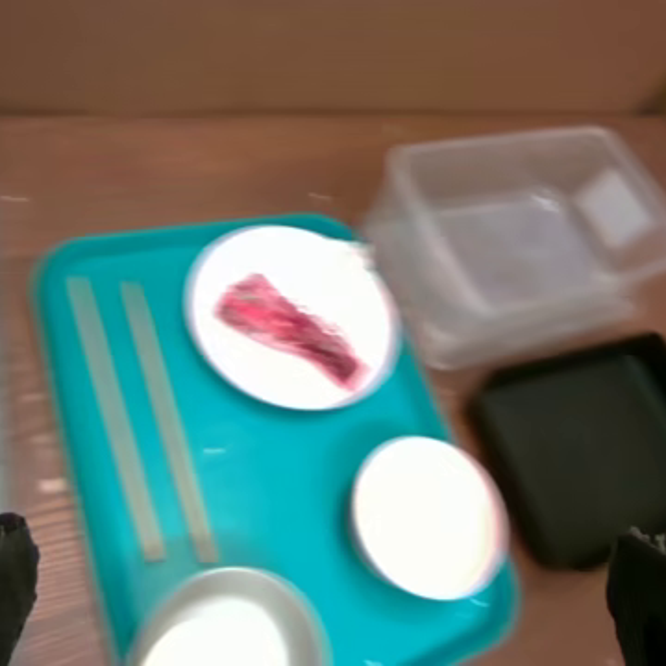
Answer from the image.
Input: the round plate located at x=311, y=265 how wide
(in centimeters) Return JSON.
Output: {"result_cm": 19.4}
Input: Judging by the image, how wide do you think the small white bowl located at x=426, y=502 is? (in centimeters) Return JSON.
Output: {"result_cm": 12.4}
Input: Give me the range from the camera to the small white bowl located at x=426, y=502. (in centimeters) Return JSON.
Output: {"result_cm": 48.3}
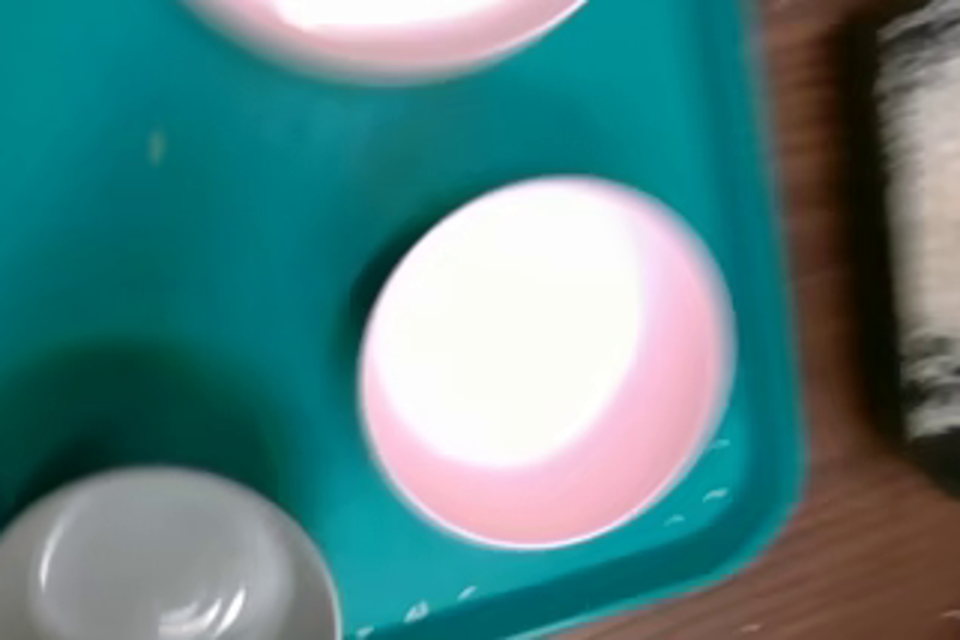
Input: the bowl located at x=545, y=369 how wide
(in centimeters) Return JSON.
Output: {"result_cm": 12.2}
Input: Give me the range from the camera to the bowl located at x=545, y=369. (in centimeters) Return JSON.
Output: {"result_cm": 34.5}
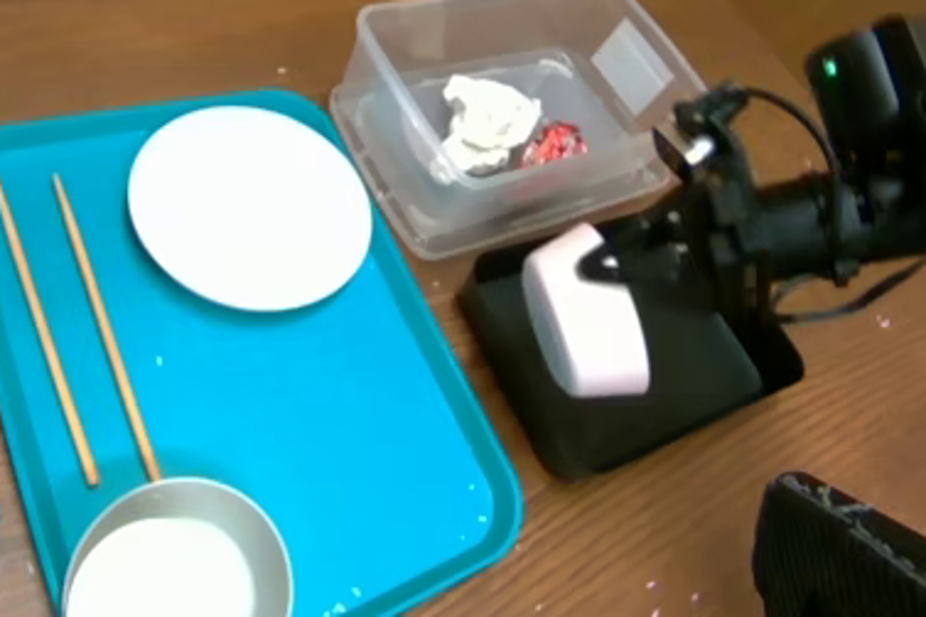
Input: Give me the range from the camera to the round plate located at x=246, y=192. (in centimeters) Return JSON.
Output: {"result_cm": 62.8}
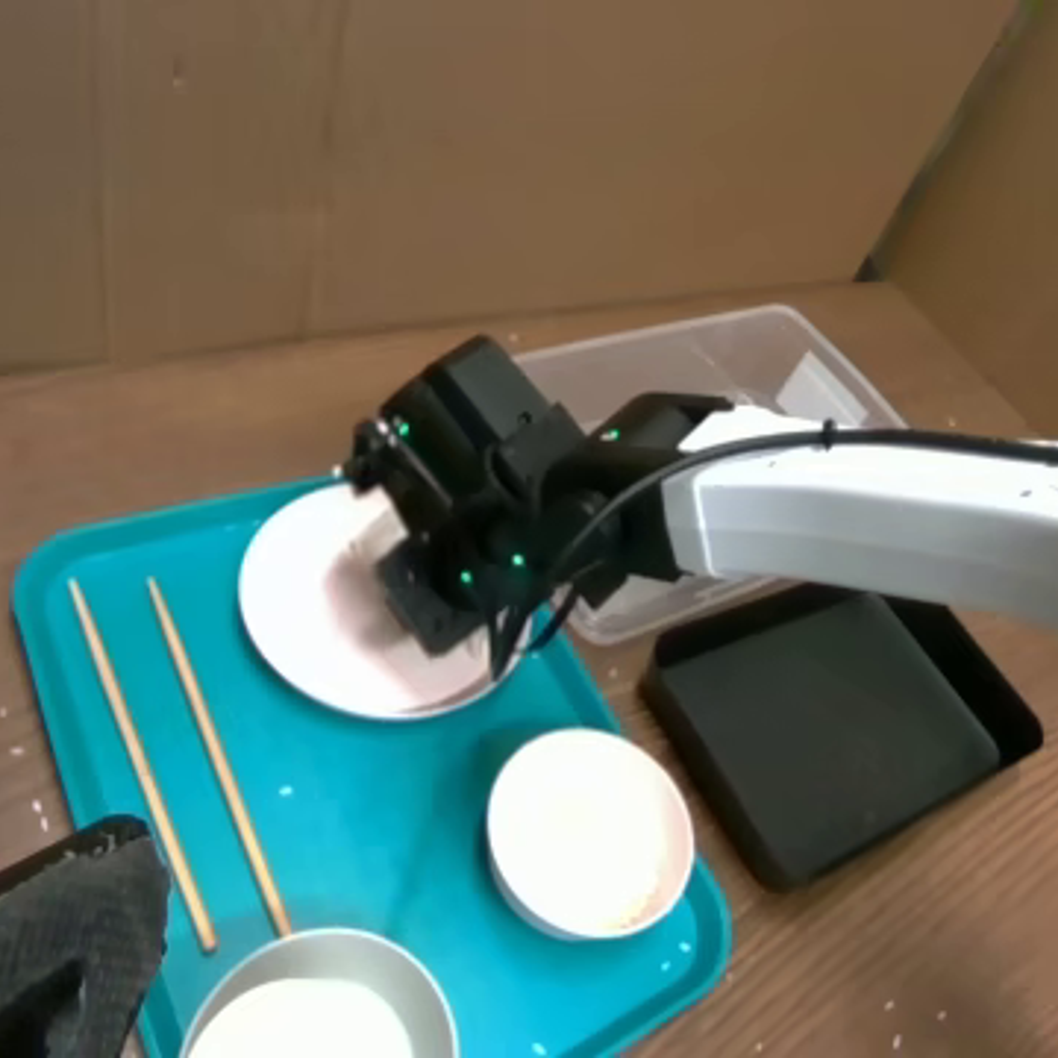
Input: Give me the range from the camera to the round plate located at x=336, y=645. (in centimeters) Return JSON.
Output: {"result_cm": 59.6}
